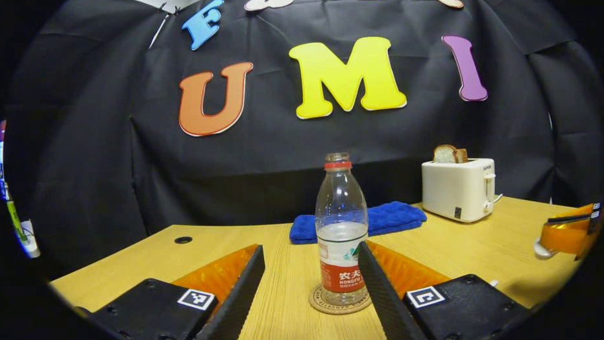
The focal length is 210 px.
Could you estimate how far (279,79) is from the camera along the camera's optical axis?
22.36 inches

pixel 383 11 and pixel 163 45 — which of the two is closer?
pixel 383 11

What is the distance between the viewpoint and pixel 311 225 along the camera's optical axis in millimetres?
480

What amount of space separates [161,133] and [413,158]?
31.88 inches

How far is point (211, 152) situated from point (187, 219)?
28.7 centimetres

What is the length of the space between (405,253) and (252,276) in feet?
1.015

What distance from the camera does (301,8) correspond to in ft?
1.790

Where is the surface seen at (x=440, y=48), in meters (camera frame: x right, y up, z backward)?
(0.445, 0.441, -0.437)

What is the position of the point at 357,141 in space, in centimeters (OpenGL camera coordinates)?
(15.2, 8.7, -53.9)

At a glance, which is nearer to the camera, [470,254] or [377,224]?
[470,254]

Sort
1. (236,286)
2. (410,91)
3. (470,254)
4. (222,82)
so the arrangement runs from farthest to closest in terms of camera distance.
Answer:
(222,82) → (410,91) → (470,254) → (236,286)

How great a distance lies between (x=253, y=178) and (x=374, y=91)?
45.2cm

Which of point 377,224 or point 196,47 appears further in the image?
point 196,47

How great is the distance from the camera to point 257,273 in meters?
0.120

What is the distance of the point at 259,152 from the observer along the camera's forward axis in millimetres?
566

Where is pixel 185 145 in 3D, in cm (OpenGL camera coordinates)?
(-37.5, 8.2, -57.7)

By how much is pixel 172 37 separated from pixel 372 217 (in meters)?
1.114

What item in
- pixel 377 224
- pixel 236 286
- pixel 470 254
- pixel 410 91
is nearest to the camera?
pixel 236 286

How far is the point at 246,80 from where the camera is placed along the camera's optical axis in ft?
1.899

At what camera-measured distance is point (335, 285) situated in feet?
0.634

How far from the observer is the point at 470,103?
1.488 ft

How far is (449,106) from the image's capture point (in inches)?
18.96

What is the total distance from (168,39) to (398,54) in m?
0.958
